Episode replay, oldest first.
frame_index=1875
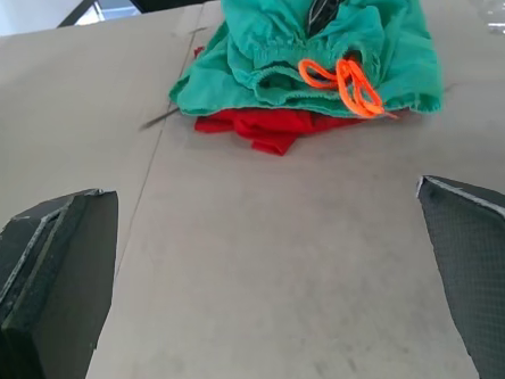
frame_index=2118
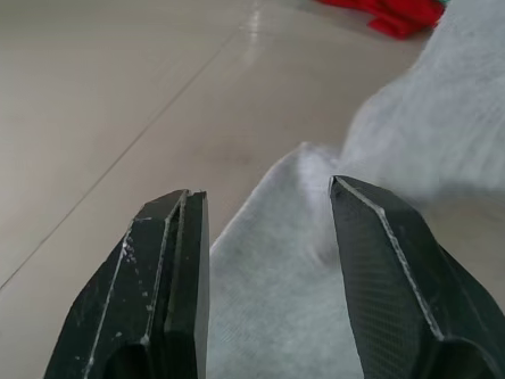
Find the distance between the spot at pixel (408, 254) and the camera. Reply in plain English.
Estimated at 0.067 m.
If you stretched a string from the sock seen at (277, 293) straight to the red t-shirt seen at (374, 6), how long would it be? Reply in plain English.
About 0.299 m.
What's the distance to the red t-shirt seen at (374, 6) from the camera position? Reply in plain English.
Depth: 0.392 m.
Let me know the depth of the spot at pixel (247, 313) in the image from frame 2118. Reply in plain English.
That's 0.189 m.
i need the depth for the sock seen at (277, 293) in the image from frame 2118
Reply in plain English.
It's 0.197 m away.
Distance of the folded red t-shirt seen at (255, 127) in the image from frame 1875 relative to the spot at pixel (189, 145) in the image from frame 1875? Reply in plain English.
Somewhere around 0.075 m.
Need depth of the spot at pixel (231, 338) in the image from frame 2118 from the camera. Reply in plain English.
The depth is 0.180 m.
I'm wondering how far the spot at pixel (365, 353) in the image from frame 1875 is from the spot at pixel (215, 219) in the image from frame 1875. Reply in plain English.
They're about 0.158 m apart.
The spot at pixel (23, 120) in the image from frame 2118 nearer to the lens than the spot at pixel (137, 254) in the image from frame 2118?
No
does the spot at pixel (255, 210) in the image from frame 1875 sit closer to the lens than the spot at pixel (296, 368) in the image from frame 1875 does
No
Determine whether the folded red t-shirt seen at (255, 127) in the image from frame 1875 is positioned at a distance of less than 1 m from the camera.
Yes
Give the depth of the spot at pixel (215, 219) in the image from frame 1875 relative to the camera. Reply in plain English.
That's 0.369 m.
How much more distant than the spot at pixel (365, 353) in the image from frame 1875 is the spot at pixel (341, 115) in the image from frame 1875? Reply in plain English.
Something like 0.124 m.
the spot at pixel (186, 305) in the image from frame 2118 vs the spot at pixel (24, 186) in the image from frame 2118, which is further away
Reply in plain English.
I think the spot at pixel (24, 186) in the image from frame 2118.
